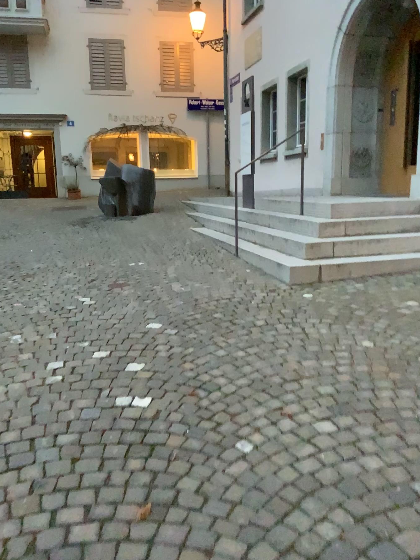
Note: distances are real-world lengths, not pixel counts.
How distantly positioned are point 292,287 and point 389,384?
1972 millimetres

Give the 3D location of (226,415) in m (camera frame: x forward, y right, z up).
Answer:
(2.50, 0.08, -0.68)

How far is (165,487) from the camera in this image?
1983 millimetres

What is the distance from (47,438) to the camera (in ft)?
7.58

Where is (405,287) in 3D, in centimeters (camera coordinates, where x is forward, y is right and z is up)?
(452, 178, -7)

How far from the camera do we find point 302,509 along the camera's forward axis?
1.85 m

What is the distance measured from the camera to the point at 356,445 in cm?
221

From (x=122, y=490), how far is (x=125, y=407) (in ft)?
2.11

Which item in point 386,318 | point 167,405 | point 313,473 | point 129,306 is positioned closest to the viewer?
point 313,473

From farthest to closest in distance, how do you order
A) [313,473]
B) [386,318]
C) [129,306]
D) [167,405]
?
[129,306]
[386,318]
[167,405]
[313,473]

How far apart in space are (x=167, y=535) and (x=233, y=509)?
26cm

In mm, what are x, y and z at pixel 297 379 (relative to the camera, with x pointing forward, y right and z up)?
(2847, 497, -568)

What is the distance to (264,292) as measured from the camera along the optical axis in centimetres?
453

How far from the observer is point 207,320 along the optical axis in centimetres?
386

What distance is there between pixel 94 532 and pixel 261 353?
1.69 metres

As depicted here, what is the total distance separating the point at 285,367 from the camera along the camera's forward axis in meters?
3.00

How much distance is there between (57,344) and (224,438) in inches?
63.9

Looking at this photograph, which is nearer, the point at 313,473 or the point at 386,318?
the point at 313,473

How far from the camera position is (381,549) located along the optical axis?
165 cm

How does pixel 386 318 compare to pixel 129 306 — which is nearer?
pixel 386 318

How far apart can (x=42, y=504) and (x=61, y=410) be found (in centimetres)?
70

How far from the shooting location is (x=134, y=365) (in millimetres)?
3096
